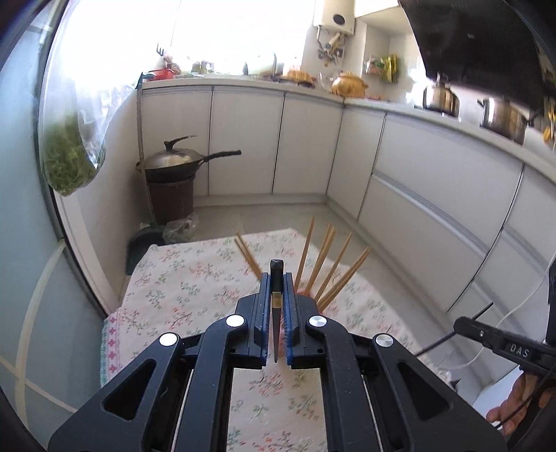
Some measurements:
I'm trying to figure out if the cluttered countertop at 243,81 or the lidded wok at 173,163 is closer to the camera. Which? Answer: The lidded wok.
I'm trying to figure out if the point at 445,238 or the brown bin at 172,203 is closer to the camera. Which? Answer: The point at 445,238.
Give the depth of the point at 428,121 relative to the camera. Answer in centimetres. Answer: Roughly 64.0 cm.
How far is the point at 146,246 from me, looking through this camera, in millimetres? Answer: Roughly 813 mm.
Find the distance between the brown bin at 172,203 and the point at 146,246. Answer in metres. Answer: Roughly 0.236 m.
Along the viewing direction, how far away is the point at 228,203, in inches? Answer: Roughly 52.1 in.
